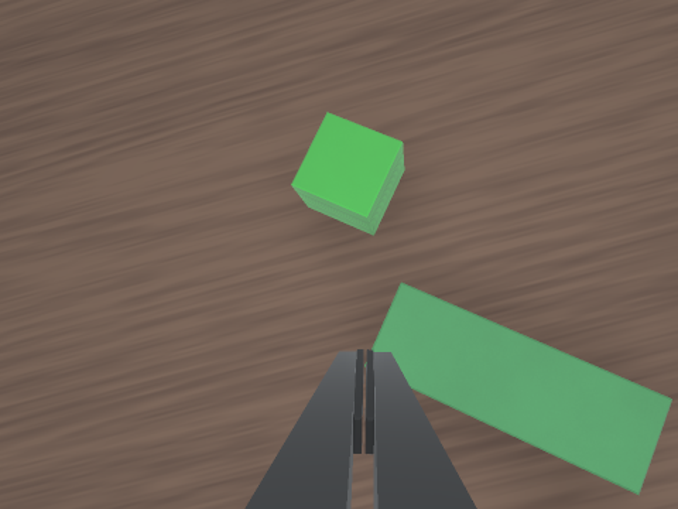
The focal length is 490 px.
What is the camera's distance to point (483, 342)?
229 millimetres

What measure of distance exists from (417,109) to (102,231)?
216 mm

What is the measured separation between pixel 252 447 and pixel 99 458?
3.65 inches

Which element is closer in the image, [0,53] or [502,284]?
[502,284]

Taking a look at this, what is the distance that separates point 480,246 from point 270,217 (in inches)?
5.09

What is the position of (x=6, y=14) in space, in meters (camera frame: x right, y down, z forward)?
(-0.241, -0.174, 0.365)

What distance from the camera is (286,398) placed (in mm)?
284

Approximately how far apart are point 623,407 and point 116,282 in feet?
0.953

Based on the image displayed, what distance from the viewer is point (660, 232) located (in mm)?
269

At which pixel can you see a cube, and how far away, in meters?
[351, 173], 0.256 meters

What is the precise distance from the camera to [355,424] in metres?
0.109

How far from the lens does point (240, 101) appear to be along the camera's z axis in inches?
12.75

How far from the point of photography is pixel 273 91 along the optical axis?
1.055 ft

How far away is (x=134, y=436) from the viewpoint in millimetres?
294

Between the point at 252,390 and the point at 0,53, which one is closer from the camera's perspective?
the point at 252,390

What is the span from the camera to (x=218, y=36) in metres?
0.336

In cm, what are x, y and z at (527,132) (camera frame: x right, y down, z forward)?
(11.4, -7.4, 29.1)

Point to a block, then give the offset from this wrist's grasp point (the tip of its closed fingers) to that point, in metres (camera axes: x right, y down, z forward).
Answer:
(524, 388), offset (0.079, 0.030, 0.082)

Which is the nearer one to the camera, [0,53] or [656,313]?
[656,313]
